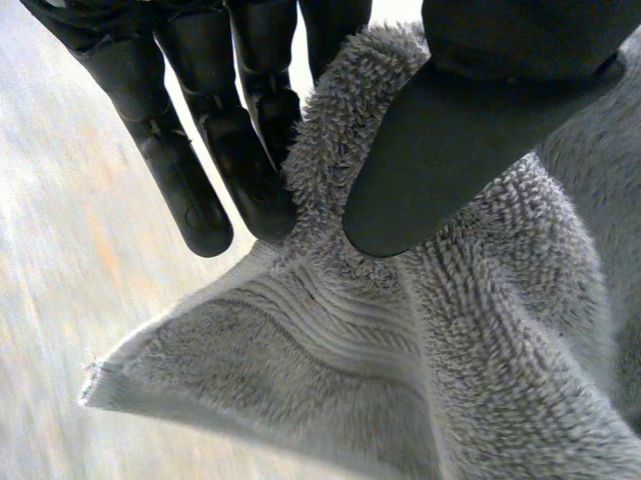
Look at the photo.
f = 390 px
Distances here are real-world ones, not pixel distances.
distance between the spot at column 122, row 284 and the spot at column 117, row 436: 20.7 cm
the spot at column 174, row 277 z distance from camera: 58.7 cm
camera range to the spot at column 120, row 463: 51.2 cm
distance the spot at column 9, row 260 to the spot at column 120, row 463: 33.5 cm
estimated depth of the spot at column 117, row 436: 52.1 cm
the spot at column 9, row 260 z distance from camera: 57.4 cm
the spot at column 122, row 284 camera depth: 57.8 cm
